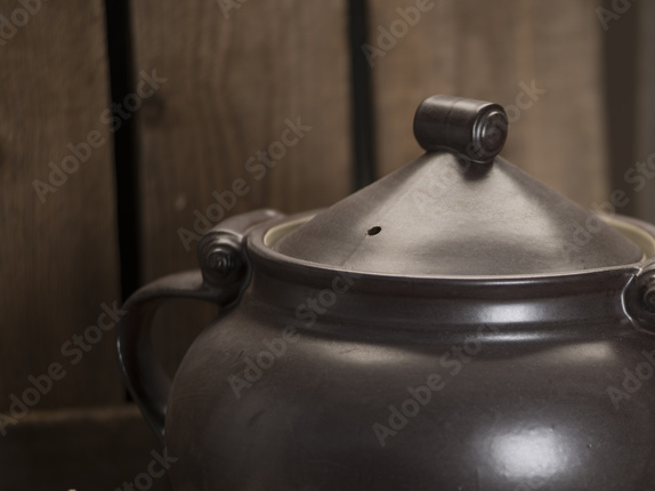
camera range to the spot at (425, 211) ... 95 centimetres
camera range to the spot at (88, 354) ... 115 centimetres
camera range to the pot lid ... 95 centimetres
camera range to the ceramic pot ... 91 centimetres
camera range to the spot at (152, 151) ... 116 centimetres
